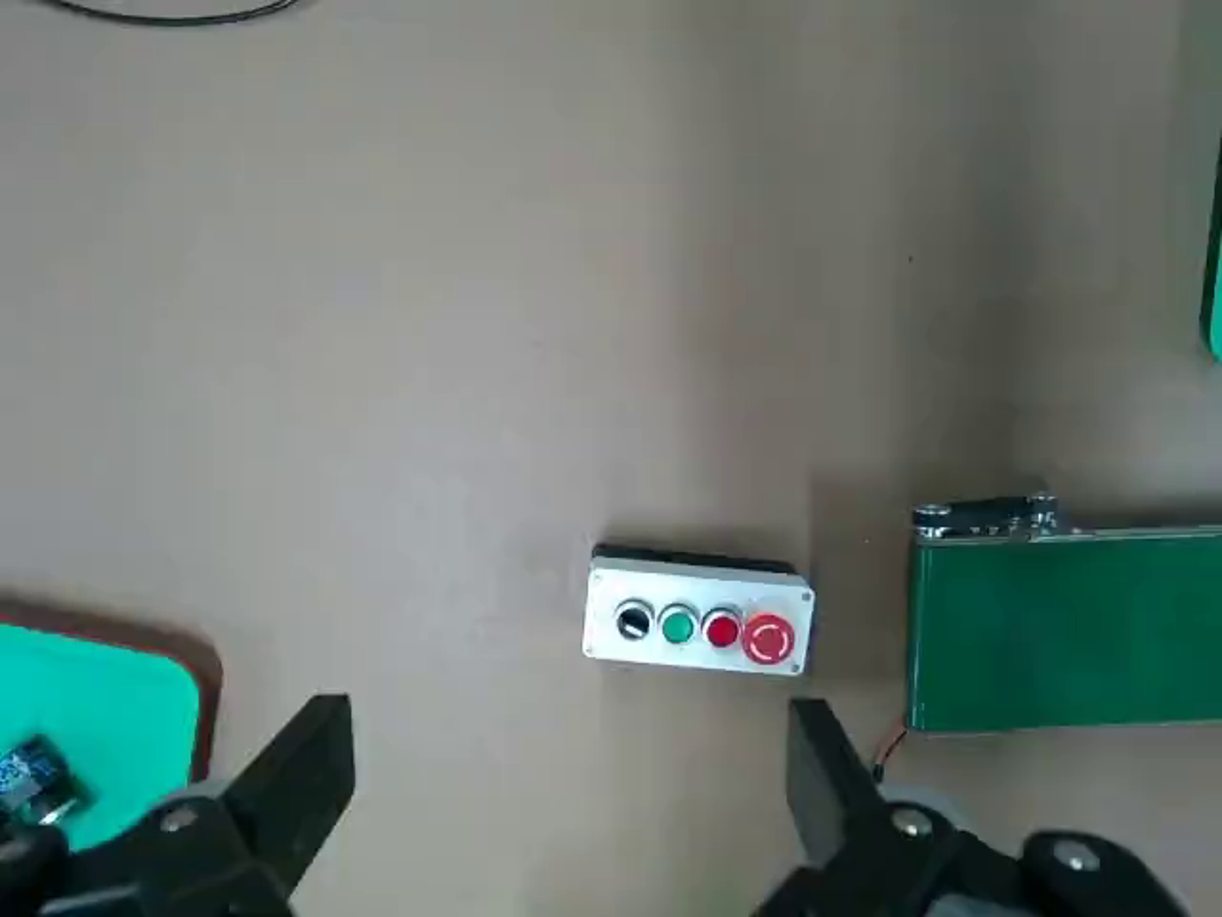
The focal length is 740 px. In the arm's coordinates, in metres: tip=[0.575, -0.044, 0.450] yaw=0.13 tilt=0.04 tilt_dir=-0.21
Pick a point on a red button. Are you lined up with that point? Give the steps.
Red button: at (770, 635)
Spot straight below the gripper: (594, 454)
Gap right in the image: about 0.128 m
Gap up in the image: about -0.125 m
Image right, in the arm's axes = (cos(yaw), sin(yaw)) = (cos(0.13), sin(0.13)) = (0.992, 0.130)
Image up, in the arm's axes = (-sin(yaw), cos(yaw)) = (-0.130, 0.992)
Move = gap right * image right + gap up * image up = 0.128 * (0.992, 0.130) + (-0.125) * (-0.130, 0.992) = (0.143, -0.107) m
Target = tip + move = (0.575, -0.044) + (0.143, -0.107) = (0.718, -0.151) m
Length of the move = sqrt(0.143^2 + (-0.107)^2) = 0.179 m
Lined up (within 0.02 m)? 0.179 >= 0.02, so no
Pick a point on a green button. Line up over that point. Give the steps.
Green button: at (676, 621)
Spot straight below the gripper: (594, 454)
Gap right in the image: about 0.060 m
Gap up in the image: about -0.116 m
Image right, in the arm's axes = (cos(yaw), sin(yaw)) = (cos(0.13), sin(0.13)) = (0.992, 0.130)
Image up, in the arm's axes = (-sin(yaw), cos(yaw)) = (-0.130, 0.992)
Move = gap right * image right + gap up * image up = 0.060 * (0.992, 0.130) + (-0.116) * (-0.130, 0.992) = (0.075, -0.107) m
Target = tip + move = (0.575, -0.044) + (0.075, -0.107) = (0.650, -0.151) m
Length of the move = sqrt(0.075^2 + (-0.107)^2) = 0.131 m
Lined up to begin with (within 0.02 m)? 0.131 >= 0.02, so no
